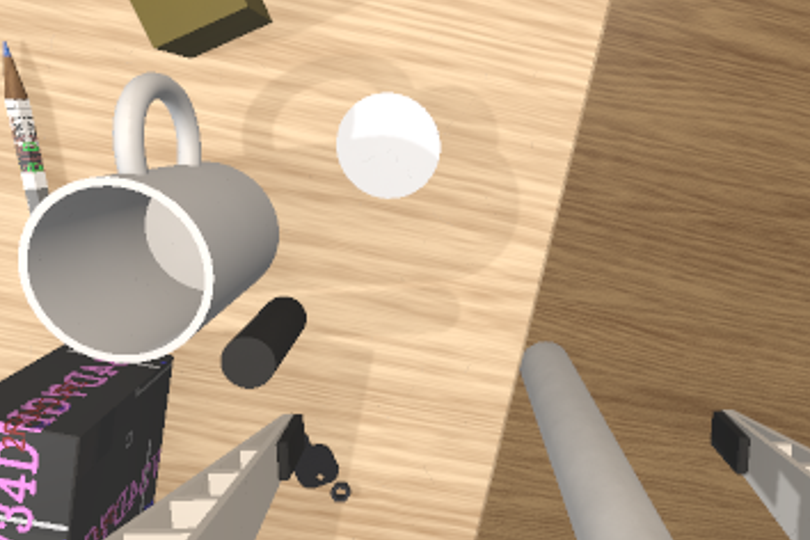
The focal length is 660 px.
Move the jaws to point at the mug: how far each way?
left by 16.1 centimetres, then up by 1.8 centimetres
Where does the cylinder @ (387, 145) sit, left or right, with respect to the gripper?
left
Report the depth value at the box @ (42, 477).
roughly 25.3 centimetres
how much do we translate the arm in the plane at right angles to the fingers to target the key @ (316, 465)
left by 8.7 centimetres, then down by 10.1 centimetres
